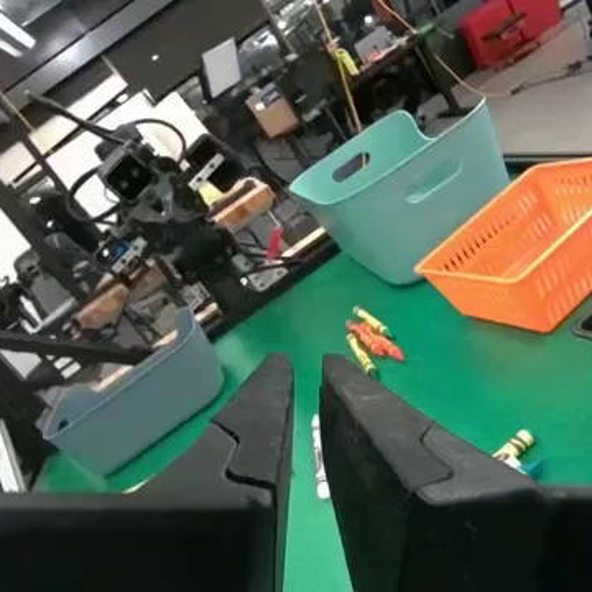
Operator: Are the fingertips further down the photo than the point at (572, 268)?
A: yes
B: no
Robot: A
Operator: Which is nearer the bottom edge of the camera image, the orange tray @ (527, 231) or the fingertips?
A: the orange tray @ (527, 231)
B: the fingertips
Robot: B
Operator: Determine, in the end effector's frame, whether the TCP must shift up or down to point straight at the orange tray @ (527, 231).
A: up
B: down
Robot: B
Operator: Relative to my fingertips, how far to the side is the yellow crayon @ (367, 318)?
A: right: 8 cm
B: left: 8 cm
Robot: A
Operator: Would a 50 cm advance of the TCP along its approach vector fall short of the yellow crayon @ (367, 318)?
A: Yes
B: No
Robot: B
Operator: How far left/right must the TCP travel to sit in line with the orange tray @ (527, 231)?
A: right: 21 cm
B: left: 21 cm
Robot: A
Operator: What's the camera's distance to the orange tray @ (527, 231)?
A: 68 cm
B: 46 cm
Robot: B
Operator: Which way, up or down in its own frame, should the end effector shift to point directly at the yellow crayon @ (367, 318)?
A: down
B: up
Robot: A
